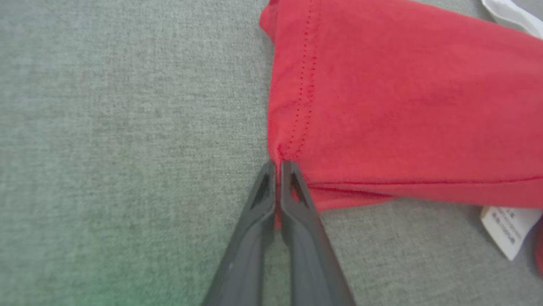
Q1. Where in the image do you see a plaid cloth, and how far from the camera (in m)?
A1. Not in frame

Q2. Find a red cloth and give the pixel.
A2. column 413, row 97

